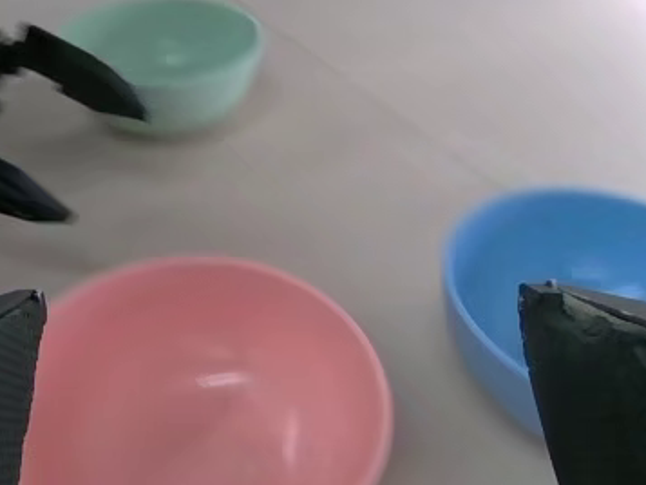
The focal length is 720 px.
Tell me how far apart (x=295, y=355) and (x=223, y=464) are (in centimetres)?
5.4

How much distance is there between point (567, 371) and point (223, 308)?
0.731 ft

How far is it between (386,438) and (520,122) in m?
0.302

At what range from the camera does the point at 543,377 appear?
0.099m

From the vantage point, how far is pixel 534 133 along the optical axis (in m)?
0.475

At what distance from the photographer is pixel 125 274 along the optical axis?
0.278 metres

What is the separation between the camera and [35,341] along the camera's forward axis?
0.305ft

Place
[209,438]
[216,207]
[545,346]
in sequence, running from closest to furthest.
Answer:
[545,346]
[209,438]
[216,207]

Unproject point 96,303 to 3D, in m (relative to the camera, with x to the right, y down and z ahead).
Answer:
(-0.089, 0.024, 0.274)

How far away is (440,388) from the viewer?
305 millimetres

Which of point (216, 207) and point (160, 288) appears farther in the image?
point (216, 207)

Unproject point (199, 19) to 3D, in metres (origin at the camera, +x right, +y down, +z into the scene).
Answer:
(-0.085, -0.156, 0.487)

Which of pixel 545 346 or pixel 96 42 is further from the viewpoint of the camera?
pixel 96 42

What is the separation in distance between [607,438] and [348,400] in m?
0.199

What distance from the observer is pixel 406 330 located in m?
0.327

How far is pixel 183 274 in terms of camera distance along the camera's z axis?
288 mm

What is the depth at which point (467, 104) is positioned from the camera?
1.635ft

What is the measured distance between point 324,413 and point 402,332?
61mm

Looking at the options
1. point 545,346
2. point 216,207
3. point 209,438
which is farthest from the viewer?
point 216,207

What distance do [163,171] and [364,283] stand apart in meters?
0.139

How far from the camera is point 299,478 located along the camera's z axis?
0.875ft

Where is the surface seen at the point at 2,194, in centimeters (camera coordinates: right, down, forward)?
(-14.0, -2.1, 29.5)

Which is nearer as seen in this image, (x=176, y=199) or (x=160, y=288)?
(x=160, y=288)
